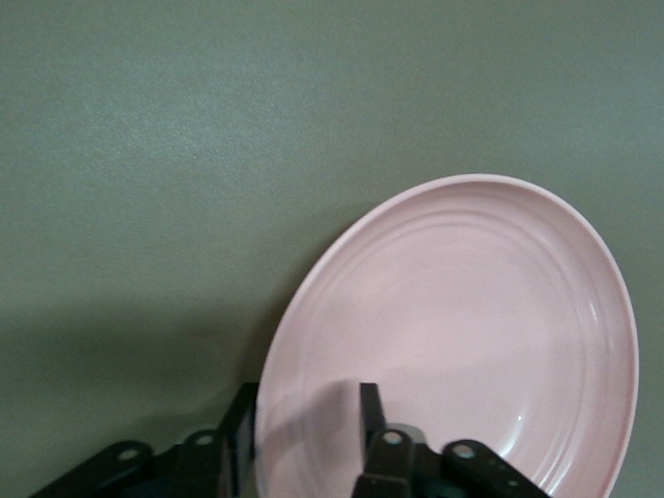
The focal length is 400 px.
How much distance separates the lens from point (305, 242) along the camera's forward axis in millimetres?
170

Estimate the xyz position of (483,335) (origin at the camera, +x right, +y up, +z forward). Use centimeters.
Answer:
(7.4, -4.1, 20.0)

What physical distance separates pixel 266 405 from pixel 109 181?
98mm

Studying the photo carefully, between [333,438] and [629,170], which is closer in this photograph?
[333,438]

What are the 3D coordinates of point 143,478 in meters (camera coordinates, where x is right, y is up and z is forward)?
(-0.050, -0.059, 0.105)

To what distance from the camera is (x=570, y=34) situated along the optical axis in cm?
21.7

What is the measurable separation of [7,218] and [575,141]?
0.264 meters

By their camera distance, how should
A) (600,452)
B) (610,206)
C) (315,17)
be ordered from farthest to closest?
(610,206) > (600,452) > (315,17)

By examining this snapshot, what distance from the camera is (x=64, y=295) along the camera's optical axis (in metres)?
0.140

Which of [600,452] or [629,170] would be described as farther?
[629,170]

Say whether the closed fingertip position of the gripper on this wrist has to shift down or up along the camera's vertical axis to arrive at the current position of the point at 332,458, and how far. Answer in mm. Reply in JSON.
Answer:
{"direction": "down", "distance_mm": 27}

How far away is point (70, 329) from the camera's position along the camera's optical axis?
0.464 feet

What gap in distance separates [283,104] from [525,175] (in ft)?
0.431

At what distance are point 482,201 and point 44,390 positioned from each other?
7.46 inches

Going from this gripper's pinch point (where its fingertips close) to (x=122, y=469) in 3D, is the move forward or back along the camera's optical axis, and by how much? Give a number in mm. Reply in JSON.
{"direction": "back", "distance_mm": 63}

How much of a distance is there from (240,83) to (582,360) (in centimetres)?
21.8

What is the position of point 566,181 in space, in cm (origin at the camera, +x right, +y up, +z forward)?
(12.8, 4.0, 22.1)

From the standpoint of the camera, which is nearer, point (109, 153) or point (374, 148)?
point (109, 153)

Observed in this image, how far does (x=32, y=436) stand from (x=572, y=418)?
246 mm

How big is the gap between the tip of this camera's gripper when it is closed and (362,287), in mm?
53

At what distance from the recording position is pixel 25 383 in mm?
137

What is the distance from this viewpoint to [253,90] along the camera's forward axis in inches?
6.31

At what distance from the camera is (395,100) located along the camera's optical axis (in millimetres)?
182

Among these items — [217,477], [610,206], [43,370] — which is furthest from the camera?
[610,206]

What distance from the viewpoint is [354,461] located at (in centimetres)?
17.7

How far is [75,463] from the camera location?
0.470 ft

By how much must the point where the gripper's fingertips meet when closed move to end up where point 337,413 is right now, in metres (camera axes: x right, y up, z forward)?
(0.011, -0.007, 0.010)
